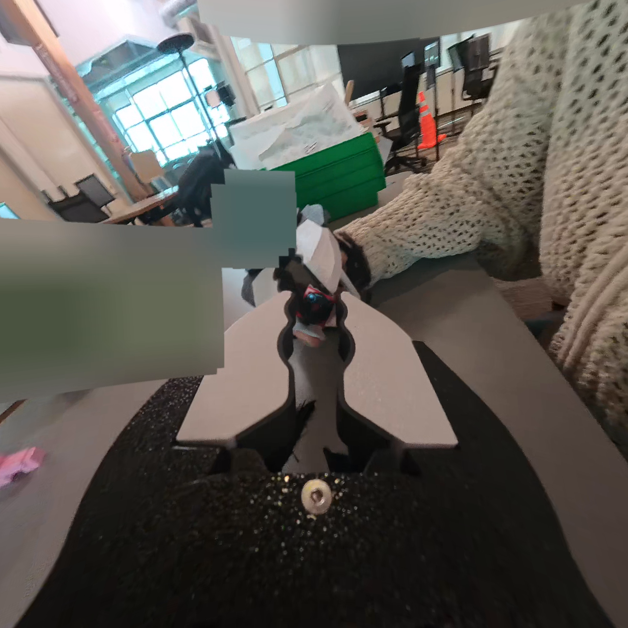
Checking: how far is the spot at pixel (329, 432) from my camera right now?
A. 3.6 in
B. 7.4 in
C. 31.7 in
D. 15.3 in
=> B
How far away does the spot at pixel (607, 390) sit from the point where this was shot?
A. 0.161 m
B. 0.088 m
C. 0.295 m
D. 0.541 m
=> A
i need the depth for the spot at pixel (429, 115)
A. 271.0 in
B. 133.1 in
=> B
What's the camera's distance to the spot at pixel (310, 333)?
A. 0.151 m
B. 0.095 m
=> A
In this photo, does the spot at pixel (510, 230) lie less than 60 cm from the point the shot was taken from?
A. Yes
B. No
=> A
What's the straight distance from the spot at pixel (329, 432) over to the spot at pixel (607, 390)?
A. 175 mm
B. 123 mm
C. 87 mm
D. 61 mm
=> A
